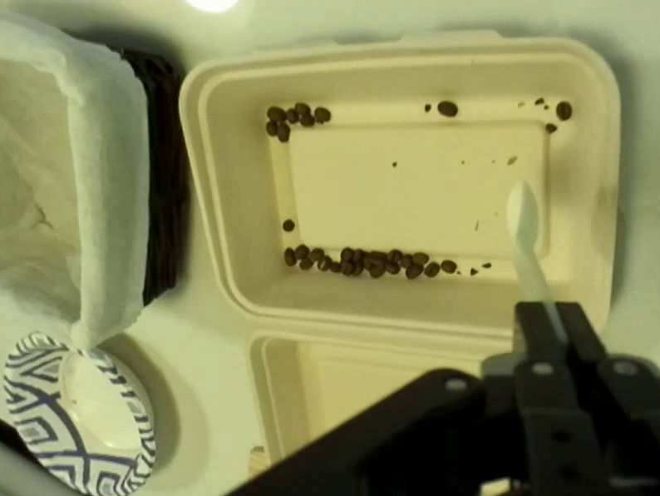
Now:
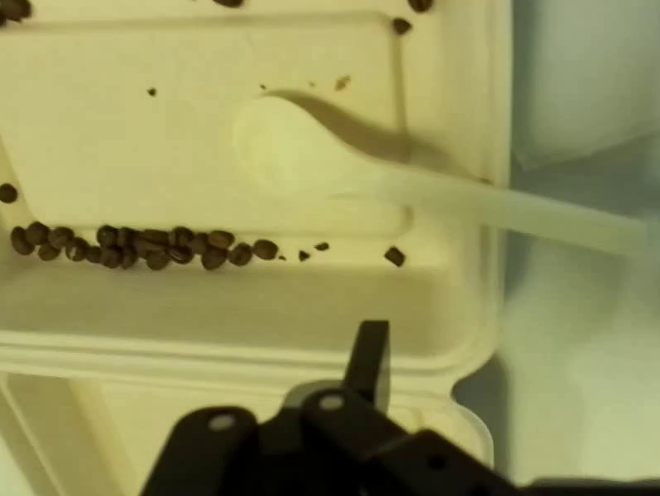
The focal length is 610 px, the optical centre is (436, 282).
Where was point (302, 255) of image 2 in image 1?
[472, 270]
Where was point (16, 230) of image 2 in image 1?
[288, 249]
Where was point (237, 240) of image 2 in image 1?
[430, 259]
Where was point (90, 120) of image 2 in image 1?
[351, 181]
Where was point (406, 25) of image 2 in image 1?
[554, 127]
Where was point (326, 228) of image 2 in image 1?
[491, 253]
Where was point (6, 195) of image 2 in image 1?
[287, 227]
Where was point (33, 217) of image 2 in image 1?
[301, 241]
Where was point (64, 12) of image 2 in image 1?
[350, 119]
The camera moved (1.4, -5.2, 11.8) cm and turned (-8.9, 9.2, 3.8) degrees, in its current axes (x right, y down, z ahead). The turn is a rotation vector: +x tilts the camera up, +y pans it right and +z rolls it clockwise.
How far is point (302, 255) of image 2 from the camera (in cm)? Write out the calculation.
Same point in image 1: (472, 270)
Lens distortion: small
With the camera's turn undone = (472, 270) rotated by (8.9, -9.2, -3.8) degrees = (369, 175)
Disparity in y = 175 - 255 = -80 px
Pixels from centre = 175 - 282 = -107 px
Depth = (focal length · move down - pixels from centre · move ahead) / disparity = (610 · (-5.2) - (-107) · 11.8) / (-80) = (-3172 - (-1262.6)) / (-80) = -1909.4 / (-80) = 23.9 cm
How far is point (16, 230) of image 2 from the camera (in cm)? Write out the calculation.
Same point in image 1: (288, 249)
Lens distortion: small
With the camera's turn undone = (288, 249) rotated by (8.9, -9.2, -3.8) degrees = (169, 162)
Disparity in x = 169 - 16 = 153 px
Pixels from centre = 169 - 436 = -267 px
Depth = (focal length · move right - pixels from centre · move ahead) / disparity = (610 · 1.4 - (-267) · 11.8) / 153 = (854 - (-3150.6)) / 153 = 4004.6 / 153 = 26.2 cm
